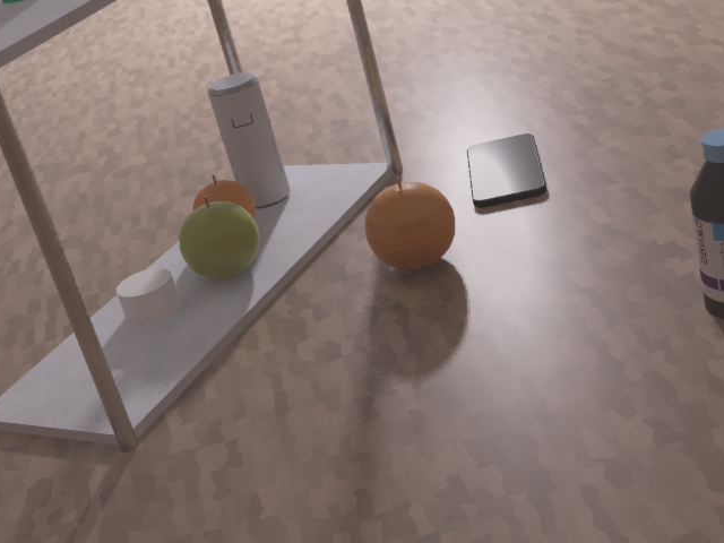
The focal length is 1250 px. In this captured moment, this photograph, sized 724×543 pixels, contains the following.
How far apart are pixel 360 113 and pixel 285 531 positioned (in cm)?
78.0

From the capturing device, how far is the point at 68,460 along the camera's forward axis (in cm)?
96.6

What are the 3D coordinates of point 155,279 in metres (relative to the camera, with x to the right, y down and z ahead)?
(-0.188, 0.008, 1.128)

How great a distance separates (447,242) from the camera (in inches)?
42.82

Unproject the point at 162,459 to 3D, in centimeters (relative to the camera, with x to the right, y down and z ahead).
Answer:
(-15.0, 14.2, 93.5)

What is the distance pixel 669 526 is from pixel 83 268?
74.6 centimetres

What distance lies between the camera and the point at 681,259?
101.4 centimetres

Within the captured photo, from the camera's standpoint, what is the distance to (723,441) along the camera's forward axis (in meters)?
0.798

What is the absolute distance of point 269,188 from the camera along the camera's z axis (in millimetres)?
1284

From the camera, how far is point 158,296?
3.654ft

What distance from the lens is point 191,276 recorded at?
1.190 meters

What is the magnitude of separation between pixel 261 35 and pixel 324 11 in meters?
0.111

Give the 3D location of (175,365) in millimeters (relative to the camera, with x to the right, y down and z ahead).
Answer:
(-156, 79, 1040)

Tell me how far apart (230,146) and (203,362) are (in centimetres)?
30.5

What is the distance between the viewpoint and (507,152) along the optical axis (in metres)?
1.275

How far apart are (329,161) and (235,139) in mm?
166

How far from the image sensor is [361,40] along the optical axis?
125.4cm
